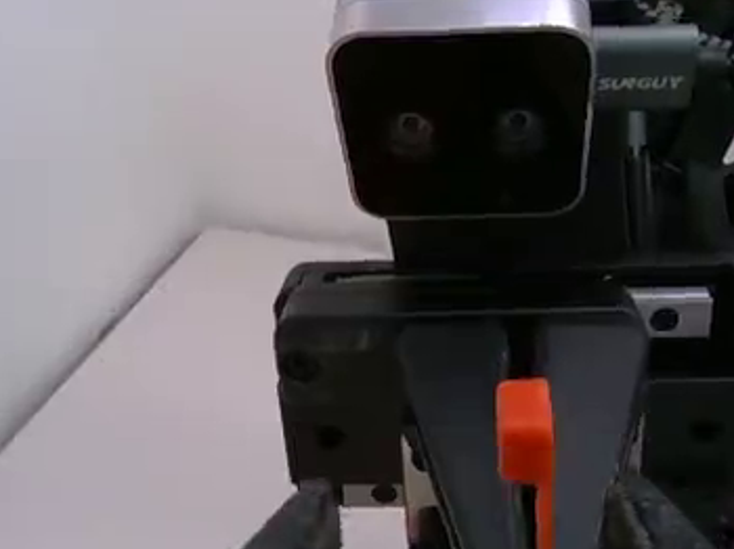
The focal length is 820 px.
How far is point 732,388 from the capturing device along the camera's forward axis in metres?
0.17

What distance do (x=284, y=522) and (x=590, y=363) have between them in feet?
0.26

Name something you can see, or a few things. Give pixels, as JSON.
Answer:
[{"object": "tie", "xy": [527, 432]}]

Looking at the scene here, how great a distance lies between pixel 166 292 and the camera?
0.91m

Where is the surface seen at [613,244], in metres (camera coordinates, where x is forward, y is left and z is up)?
(0.173, -0.053, 0.007)

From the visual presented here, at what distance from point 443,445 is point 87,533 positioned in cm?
54.7

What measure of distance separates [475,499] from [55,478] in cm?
60.3

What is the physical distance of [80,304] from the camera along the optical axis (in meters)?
0.81

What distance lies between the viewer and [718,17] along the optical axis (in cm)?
20.9

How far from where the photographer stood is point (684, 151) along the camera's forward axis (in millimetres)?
235

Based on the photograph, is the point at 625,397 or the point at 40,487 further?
the point at 40,487

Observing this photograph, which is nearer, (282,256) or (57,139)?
(57,139)

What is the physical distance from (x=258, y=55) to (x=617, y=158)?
2.718 ft

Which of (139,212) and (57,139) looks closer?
(57,139)

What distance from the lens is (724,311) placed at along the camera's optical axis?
0.559 feet

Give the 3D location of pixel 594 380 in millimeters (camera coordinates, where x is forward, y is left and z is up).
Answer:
(142, -40, -19)

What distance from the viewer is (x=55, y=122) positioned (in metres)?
0.72

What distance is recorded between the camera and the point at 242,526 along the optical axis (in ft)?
2.06
